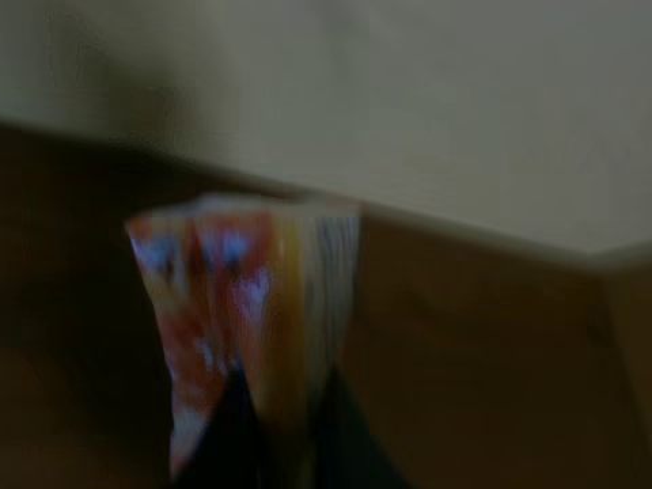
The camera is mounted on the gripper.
the spot at (93, 253) camera depth	23.0 cm.
the spot at (367, 313) camera depth	34.8 cm.
the spot at (374, 420) or the spot at (463, 37) farther away	The spot at (374, 420).
depth of the spot at (383, 27)	20.4 cm.
which farther the spot at (602, 347) vs the spot at (412, 281)	The spot at (602, 347).
the spot at (93, 253) → the spot at (374, 420) length	22.0 cm.
